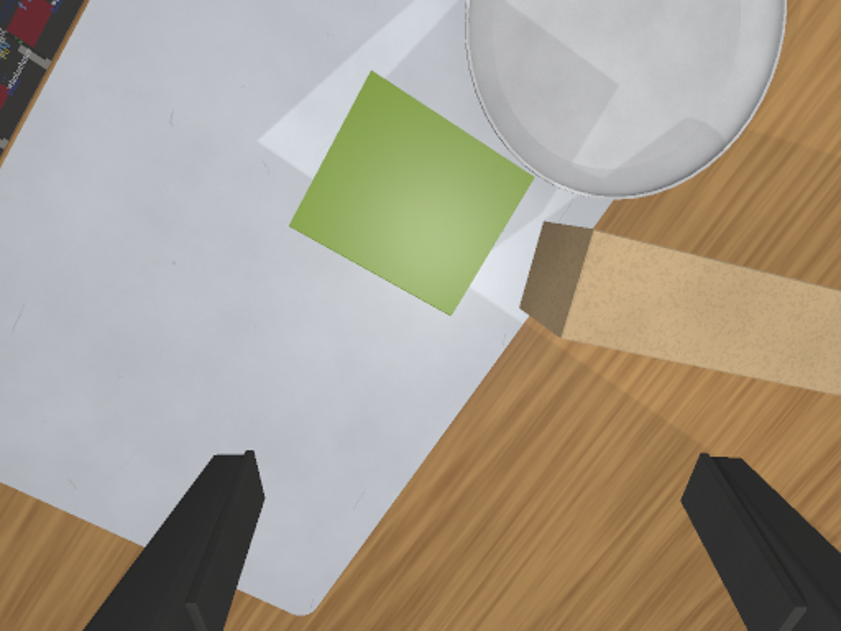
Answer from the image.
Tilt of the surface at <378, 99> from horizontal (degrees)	0 degrees
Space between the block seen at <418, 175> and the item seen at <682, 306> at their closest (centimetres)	3.3cm
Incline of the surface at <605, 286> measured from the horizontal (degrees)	0 degrees
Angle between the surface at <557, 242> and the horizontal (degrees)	90 degrees
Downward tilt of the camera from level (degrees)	75 degrees
